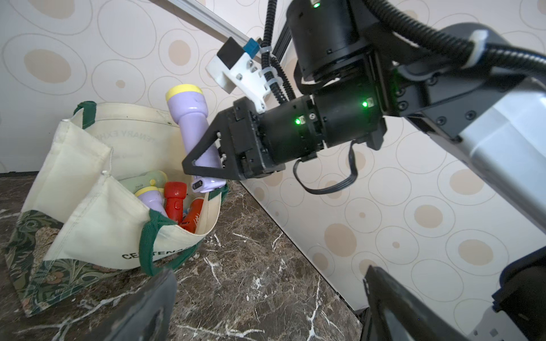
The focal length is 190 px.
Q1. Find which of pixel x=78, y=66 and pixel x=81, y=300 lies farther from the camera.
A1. Pixel x=78, y=66

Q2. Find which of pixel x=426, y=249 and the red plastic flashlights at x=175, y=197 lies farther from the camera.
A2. Pixel x=426, y=249

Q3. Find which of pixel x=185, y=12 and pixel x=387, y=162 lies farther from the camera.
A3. Pixel x=387, y=162

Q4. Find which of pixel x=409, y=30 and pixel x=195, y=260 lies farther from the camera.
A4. Pixel x=195, y=260

